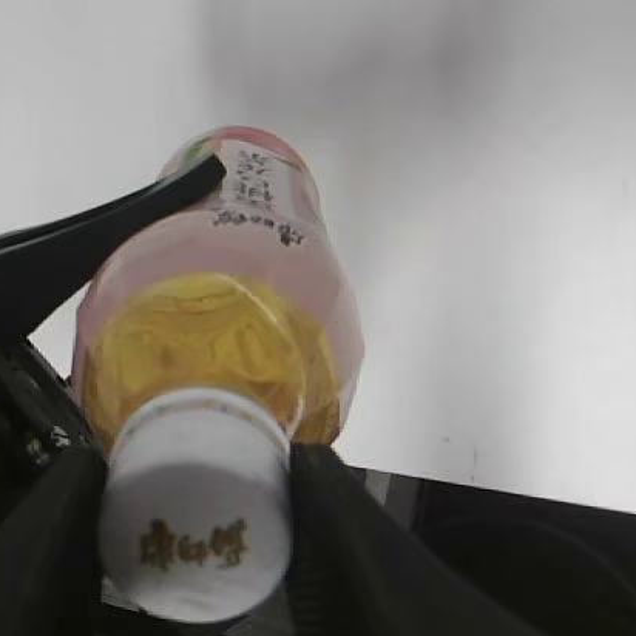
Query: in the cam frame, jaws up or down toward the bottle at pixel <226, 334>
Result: Up.
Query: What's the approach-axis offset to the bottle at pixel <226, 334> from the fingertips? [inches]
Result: Approx. 0.8 inches.
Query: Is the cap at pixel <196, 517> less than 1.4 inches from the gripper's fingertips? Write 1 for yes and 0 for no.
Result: 1
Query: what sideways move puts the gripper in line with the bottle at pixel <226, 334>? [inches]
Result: 0.2 inches to the right.
